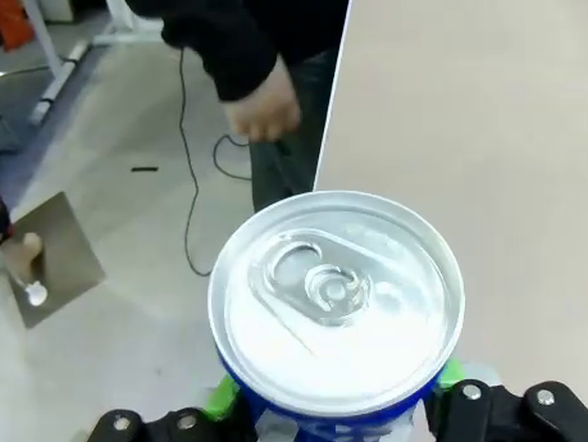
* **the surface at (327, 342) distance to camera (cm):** 9
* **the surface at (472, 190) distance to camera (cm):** 26
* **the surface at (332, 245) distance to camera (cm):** 10
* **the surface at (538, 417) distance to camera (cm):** 9
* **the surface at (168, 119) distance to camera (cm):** 153
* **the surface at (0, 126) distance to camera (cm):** 143
